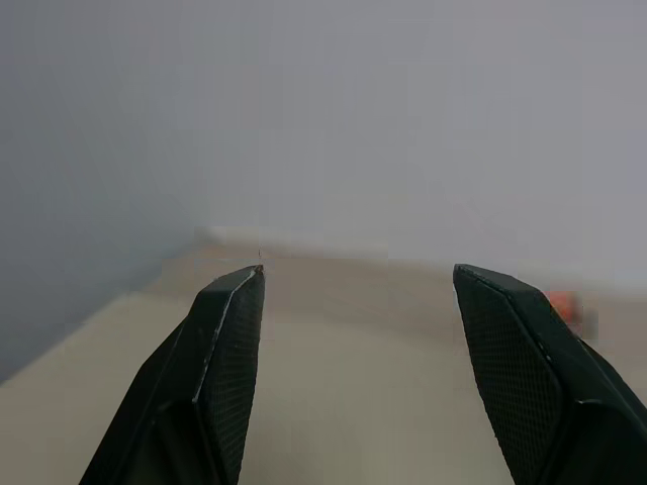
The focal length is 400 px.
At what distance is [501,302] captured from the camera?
76 mm

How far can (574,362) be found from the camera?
62 mm

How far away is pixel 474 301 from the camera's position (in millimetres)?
91

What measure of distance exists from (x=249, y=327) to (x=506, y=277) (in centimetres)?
5.7

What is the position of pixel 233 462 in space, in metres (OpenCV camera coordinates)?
(-0.016, 0.038, 0.069)

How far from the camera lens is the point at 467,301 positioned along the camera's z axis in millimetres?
96

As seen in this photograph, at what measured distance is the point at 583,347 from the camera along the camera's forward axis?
6.4 centimetres

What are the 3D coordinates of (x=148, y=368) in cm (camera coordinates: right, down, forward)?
(-2.9, 2.0, 6.5)

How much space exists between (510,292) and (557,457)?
0.029 m

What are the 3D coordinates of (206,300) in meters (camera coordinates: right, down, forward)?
(-0.022, 0.011, 0.076)

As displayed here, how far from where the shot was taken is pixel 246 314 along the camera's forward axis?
83 millimetres

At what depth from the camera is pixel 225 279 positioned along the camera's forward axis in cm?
8.8

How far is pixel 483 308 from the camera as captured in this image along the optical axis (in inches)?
3.34

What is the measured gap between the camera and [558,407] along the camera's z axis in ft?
0.194
